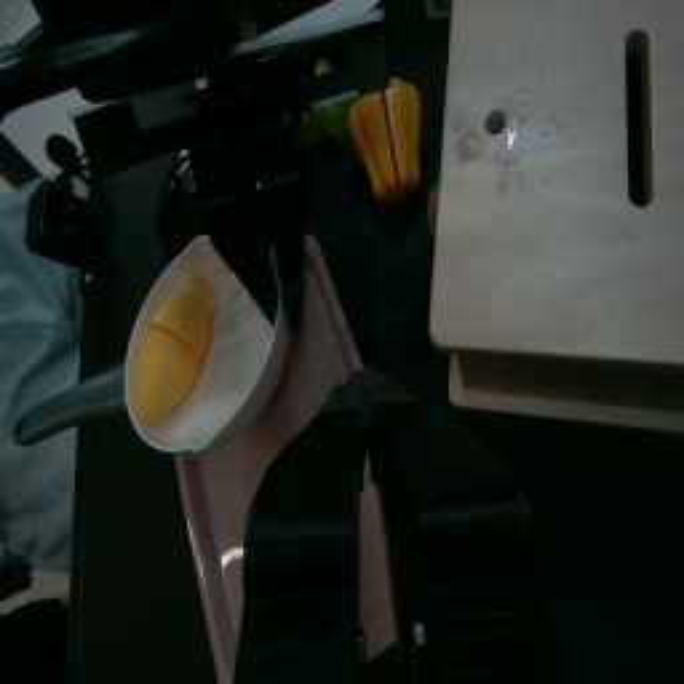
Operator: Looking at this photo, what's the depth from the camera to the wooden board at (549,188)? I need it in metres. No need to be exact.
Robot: 0.16 metres
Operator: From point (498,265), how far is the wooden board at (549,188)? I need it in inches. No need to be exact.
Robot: 1 inch
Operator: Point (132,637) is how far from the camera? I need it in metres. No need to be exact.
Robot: 0.30 metres
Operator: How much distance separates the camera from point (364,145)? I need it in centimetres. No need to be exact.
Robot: 29 centimetres
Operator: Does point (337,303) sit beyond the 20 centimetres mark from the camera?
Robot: yes
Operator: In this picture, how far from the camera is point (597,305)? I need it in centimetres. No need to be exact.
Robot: 15 centimetres
